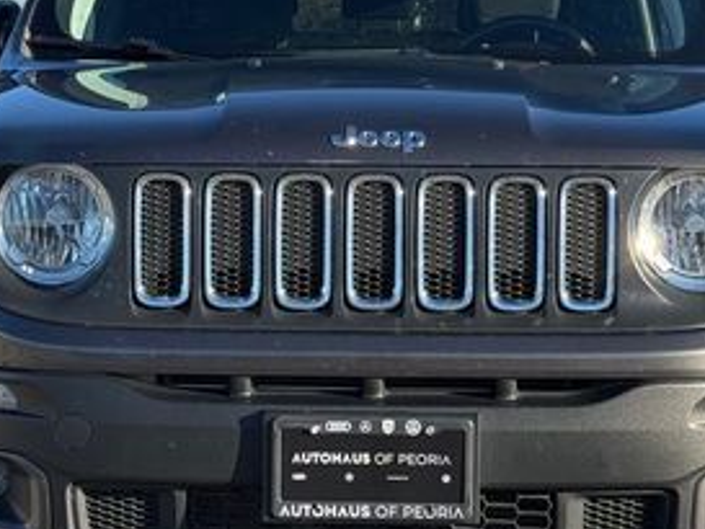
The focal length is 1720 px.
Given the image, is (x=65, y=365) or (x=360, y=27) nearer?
(x=65, y=365)

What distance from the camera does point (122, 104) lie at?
11.8 ft

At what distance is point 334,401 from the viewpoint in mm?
3252

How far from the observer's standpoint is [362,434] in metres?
3.22

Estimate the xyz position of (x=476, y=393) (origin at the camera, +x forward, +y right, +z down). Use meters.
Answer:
(3.26, 0.23, 0.24)

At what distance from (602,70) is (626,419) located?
1.14 m

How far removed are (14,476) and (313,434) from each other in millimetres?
604

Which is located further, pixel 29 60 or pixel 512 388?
pixel 29 60

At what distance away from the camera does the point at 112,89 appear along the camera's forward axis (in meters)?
3.82

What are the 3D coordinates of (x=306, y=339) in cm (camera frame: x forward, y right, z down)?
(325, -9, 14)

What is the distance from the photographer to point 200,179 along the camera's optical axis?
10.9 feet

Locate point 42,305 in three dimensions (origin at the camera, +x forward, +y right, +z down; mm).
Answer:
(3319, -597, 79)

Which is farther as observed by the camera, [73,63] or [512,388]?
[73,63]

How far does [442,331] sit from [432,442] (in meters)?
0.22

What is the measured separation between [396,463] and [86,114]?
965 millimetres

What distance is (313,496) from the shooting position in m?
3.22

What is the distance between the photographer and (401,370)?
3218 millimetres

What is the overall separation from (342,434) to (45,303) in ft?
2.07

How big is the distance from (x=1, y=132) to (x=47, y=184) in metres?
0.17

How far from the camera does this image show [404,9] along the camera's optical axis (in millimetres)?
4600

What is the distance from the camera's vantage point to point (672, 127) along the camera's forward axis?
3.42 metres
